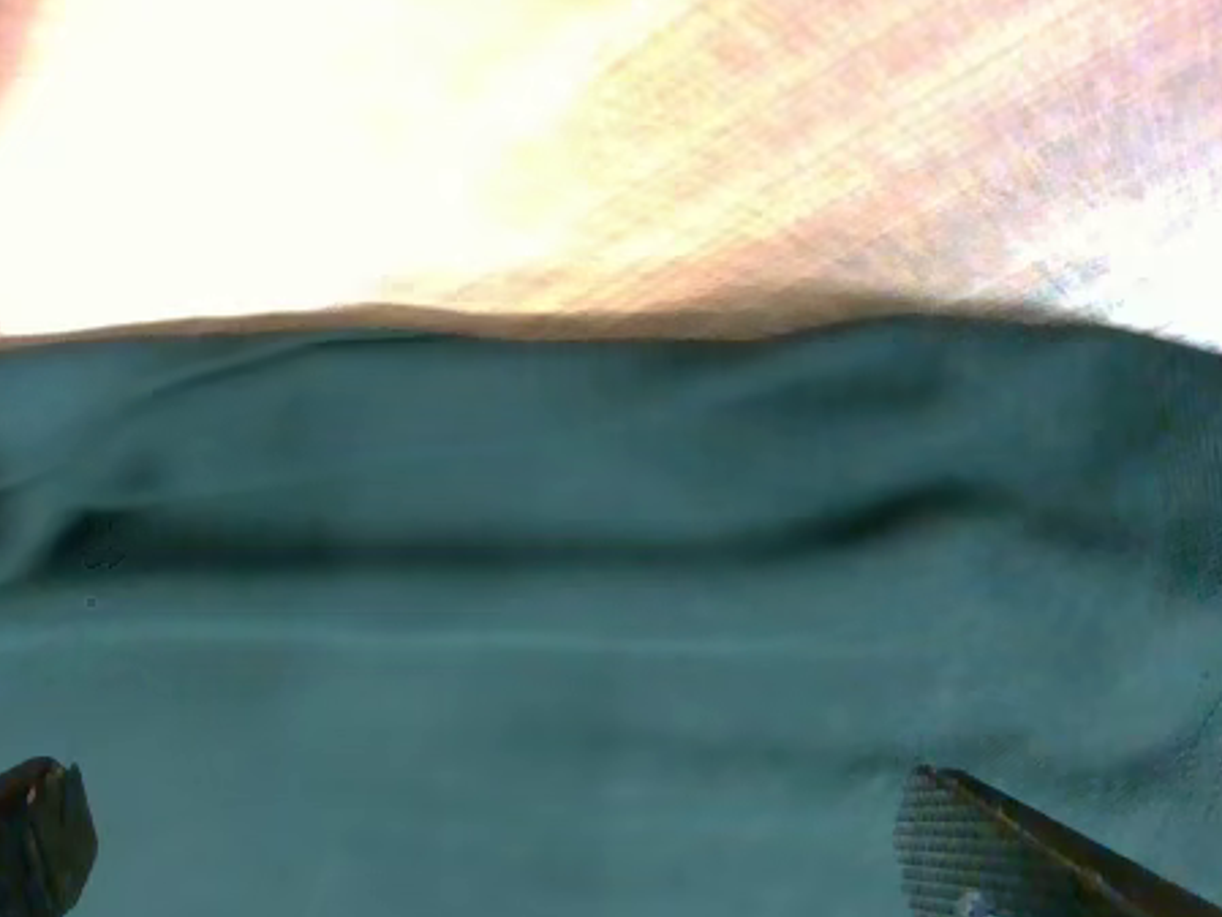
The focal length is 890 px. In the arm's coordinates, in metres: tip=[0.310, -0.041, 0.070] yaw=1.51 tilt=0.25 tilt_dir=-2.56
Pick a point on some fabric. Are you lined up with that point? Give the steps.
Fabric: pixel (496, 632)
Where the gripper would land: (558, 568)
Gap right in the image ≈ -0.012 m
Gap up in the image ≈ -0.015 m
Image right, in the arm's axes = (cos(yaw), sin(yaw)) = (cos(1.51), sin(1.51)) = (0.061, 0.998)
Image up, in the arm's axes = (-sin(yaw), cos(yaw)) = (-0.998, 0.061)
Move = gap right * image right + gap up * image up = -0.012 * (0.061, 0.998) + (-0.015) * (-0.998, 0.061) = (0.014, -0.013) m
Goal = tip + move = (0.310, -0.041) + (0.014, -0.013) = (0.324, -0.054) m
Distance to move = sqrt(0.014^2 + (-0.013)^2) = 0.019 m
Lined up (within 0.02 m)? 0.019 < 0.02, so yes
